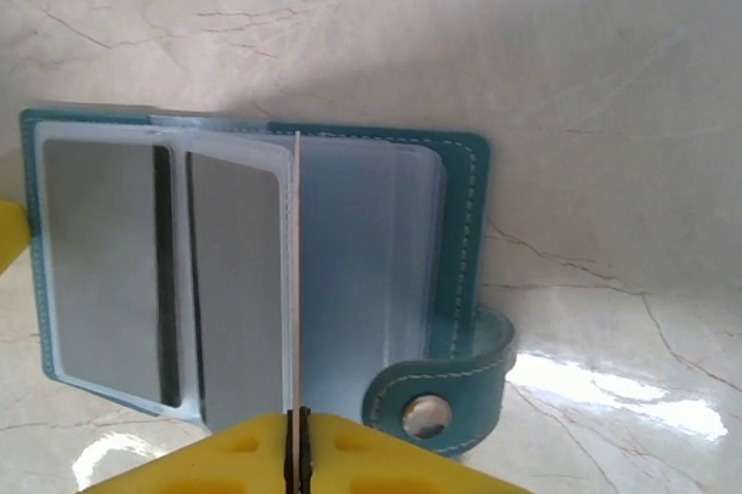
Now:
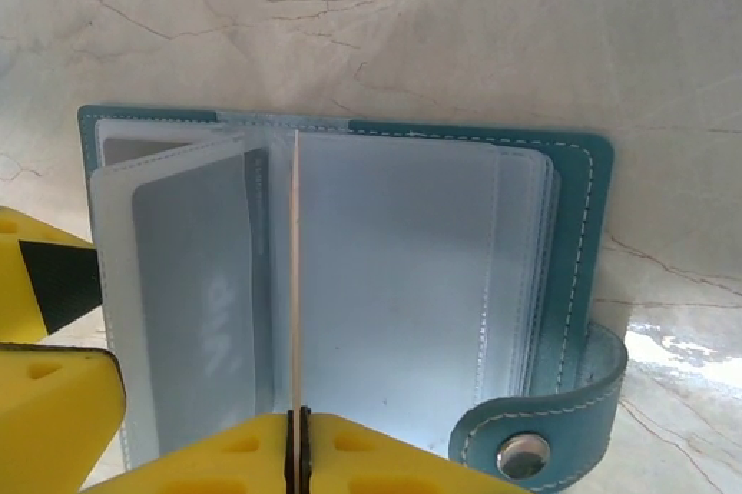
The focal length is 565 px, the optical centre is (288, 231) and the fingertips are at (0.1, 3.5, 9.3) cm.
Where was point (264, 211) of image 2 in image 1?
[190, 207]
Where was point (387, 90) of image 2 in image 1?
[302, 96]
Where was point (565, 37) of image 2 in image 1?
[449, 50]
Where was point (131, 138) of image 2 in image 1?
[69, 139]
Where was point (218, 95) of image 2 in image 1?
[152, 100]
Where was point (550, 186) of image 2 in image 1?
[439, 180]
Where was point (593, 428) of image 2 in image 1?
[488, 393]
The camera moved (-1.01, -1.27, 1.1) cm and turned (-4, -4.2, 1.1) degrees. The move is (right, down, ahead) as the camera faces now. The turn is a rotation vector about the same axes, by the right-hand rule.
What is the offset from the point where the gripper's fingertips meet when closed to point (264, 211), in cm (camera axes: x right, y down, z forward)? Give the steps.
Same point in image 1: (190, 207)
Lens distortion: small
Without the rotation = (190, 207) rotated by (4, 4.2, -1.1) degrees = (231, 169)
Shift in y = 169 − 211 = -42 px
Pixels from centre = 169 − 231 = -62 px
Depth = (focal length × move down − pixels from centre × move ahead) / shift = (565 × (-1.27) − (-62) × 1.1) / (-42) = (-717.55 − (-68.2)) / (-42) = -649.35 / (-42) = 15.5 cm
Right of the camera = (x − centre x) × depth / focal length = (264 − 288) × 15.5 / 565 = -0.7 cm
Down from the camera = (y − centre y) × depth / focal length = (211 − 231) × 15.5 / 565 = -0.5 cm
Offset = (right, down, depth) − fingertips = (-0.7, -0.5, 15.5) − (0.1, 3.5, 9.3) = (-0.8, -4.0, 6.2) cm
Between the fingers? no
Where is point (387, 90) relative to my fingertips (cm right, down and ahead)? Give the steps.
Same point in image 1: (302, 96)
Lens distortion: small
Without the rotation = (302, 96) rotated by (4, 4.2, -1.1) degrees = (341, 52)
Shift in x = 341 − 387 = -46 px
Pixels from centre = 341 − 288 = 53 px
Depth = (focal length × move right − pixels from centre × move ahead) / shift = (565 × (-1.01) − 53 × 1.1) / (-46) = (-570.65 − 58.3) / (-46) = -628.95 / (-46) = 13.7 cm
Right of the camera = (x − centre x) × depth / focal length = (387 − 288) × 13.7 / 565 = 2.4 cm
Down from the camera = (y − centre y) × depth / focal length = (90 − 231) × 13.7 / 565 = -3.4 cm
Offset = (right, down, depth) − fingertips = (2.4, -3.4, 13.7) − (0.1, 3.5, 9.3) = (2.3, -6.9, 4.4) cm
Between the fingers? no
